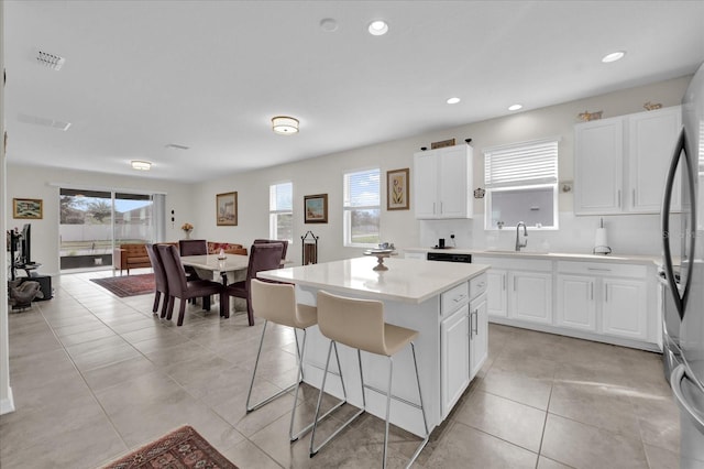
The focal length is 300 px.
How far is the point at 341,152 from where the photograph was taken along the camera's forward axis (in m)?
5.98

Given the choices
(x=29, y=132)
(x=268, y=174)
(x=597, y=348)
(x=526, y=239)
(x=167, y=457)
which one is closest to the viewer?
(x=167, y=457)

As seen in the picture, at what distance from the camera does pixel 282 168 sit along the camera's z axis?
718 cm

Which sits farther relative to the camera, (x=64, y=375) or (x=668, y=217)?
(x=64, y=375)

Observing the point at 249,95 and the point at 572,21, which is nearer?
the point at 572,21

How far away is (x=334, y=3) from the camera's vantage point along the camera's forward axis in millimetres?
2059

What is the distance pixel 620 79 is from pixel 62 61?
5.37m

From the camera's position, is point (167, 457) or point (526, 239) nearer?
point (167, 457)

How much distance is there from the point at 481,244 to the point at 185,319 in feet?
13.7

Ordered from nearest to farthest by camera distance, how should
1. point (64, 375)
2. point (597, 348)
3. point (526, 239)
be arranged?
point (64, 375)
point (597, 348)
point (526, 239)

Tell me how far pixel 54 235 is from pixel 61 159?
2.37 m

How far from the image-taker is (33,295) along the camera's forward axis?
445 cm

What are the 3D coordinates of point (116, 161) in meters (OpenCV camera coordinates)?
(-5.17, -1.60, 6.67)

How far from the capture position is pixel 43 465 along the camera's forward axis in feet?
5.19

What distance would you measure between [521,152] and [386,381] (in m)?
3.54

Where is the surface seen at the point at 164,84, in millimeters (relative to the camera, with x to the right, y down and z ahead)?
(-1973, -1579, 3199)

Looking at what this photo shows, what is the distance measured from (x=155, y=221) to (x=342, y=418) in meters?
9.73

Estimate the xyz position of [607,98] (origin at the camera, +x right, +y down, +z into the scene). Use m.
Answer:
(2.89, -1.54, 3.44)

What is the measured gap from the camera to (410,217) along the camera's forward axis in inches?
198

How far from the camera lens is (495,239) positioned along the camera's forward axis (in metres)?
4.20

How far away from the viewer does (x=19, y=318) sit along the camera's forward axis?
4.02 metres

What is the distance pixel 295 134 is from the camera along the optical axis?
16.2ft

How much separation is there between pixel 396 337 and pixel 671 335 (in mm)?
1339
